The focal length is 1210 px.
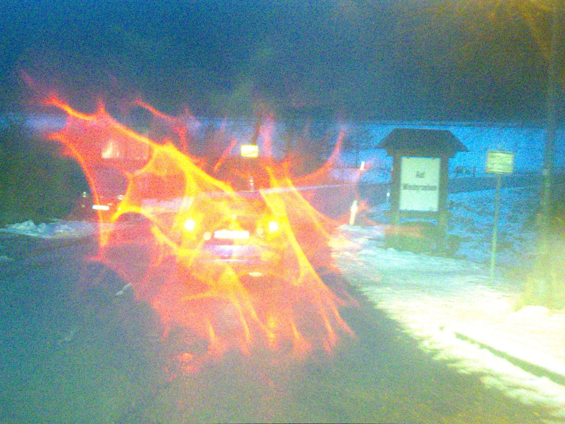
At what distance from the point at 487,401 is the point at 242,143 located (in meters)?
59.8

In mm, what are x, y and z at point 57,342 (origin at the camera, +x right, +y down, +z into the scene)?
(-2240, 1289, 12059)

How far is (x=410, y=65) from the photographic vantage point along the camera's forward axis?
65.9 ft

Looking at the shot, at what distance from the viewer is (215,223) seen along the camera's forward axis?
18.1 m

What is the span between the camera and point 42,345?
1168cm

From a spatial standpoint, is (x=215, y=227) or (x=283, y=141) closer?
(x=215, y=227)

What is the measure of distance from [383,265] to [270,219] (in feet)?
22.4

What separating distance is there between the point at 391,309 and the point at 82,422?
8.44 metres

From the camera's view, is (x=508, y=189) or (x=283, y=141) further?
(x=283, y=141)

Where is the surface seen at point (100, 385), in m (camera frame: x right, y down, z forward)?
(-1.43, 1.35, 9.52)

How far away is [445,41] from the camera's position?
69.2 feet

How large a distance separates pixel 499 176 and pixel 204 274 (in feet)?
16.2

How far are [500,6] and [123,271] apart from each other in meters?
7.81

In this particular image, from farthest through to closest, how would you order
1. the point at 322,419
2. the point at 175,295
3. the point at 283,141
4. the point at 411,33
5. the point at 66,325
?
the point at 283,141 > the point at 411,33 > the point at 175,295 > the point at 66,325 > the point at 322,419

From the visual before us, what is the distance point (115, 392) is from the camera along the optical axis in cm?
908

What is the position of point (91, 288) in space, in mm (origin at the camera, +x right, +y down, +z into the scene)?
(-2835, 1125, 17999)

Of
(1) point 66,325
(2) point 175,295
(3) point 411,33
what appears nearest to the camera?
(1) point 66,325

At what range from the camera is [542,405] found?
8.81 meters

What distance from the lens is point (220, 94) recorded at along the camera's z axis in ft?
224

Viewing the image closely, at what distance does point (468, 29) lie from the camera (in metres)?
21.3

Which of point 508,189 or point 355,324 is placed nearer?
point 355,324

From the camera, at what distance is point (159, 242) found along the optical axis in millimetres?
18049

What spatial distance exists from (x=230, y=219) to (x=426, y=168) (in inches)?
430
